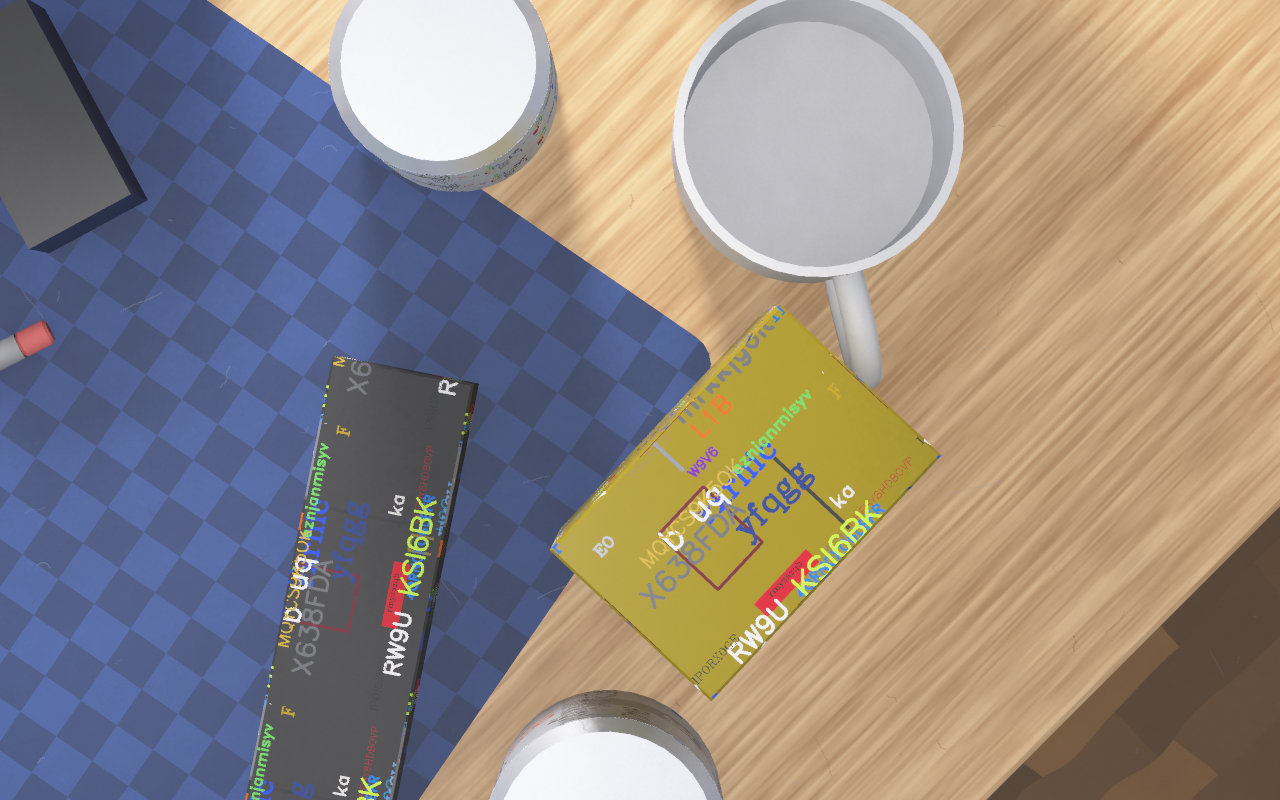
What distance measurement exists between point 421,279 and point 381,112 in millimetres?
131

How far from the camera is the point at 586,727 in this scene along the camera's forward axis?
3.942 ft

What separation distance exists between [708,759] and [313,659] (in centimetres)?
12.9

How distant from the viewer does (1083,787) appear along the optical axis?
2.071 metres

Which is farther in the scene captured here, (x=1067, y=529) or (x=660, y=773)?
(x=1067, y=529)

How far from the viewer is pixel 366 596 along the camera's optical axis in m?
1.268

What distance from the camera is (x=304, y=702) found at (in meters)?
1.269

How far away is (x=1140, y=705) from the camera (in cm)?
207.0

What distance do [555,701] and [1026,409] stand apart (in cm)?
18.1

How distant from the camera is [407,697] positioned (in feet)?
4.162

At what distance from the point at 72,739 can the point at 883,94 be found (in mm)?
339

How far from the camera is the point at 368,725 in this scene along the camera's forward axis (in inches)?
49.94

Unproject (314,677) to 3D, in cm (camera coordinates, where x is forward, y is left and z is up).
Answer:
(126.8, 10.3, -8.8)

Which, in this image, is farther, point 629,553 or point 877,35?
point 877,35

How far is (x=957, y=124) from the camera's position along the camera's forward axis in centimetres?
121.6

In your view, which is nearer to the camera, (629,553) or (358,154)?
(629,553)

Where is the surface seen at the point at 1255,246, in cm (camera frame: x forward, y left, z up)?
(130.9, -20.1, 5.0)
